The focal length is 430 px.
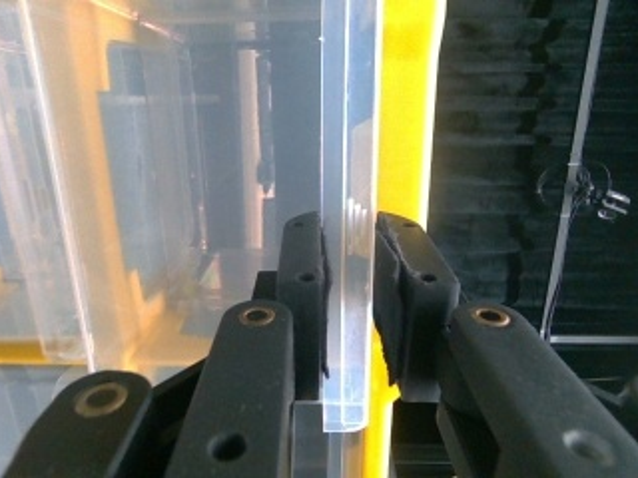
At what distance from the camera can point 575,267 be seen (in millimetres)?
2146

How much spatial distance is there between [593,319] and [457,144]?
1157 millimetres

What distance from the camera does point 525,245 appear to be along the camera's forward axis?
6.922 feet

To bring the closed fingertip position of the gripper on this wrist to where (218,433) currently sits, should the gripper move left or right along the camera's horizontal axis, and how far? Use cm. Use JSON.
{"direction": "left", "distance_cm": 1.9}

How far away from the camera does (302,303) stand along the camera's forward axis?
7.9 centimetres

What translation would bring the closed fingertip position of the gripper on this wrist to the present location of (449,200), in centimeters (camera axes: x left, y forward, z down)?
(-61.5, 196.2, -19.2)

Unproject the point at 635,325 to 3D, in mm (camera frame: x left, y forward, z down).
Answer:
(-1608, 2207, 442)

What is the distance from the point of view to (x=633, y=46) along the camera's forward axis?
1883mm

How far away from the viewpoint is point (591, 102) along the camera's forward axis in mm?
1938

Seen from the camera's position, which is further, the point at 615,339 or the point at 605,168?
the point at 615,339

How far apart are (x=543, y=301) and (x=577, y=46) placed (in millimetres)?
1199

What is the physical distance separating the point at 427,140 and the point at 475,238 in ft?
7.002

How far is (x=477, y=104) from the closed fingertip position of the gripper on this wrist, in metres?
2.101

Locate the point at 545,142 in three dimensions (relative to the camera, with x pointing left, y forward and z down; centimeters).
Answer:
(-104.0, 199.4, -44.5)

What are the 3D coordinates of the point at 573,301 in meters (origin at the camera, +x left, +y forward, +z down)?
(-1.287, 2.198, 0.319)

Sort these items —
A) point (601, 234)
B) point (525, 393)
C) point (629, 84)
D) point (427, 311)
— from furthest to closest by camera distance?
point (601, 234) > point (629, 84) > point (427, 311) > point (525, 393)

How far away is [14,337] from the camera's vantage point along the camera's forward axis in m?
0.163

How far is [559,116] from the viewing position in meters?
1.966

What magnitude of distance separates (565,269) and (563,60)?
98.4cm

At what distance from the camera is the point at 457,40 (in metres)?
1.942

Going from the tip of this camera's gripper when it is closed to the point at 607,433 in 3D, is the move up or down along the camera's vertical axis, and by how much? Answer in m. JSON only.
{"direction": "down", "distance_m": 0.016}

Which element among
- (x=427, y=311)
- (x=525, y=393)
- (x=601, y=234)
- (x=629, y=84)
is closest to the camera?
(x=525, y=393)

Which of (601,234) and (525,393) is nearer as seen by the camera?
(525,393)

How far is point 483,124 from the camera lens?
1.999 metres

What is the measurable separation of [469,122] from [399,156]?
6.803ft

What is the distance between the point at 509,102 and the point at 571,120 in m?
0.288

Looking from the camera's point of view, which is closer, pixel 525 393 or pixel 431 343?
pixel 525 393
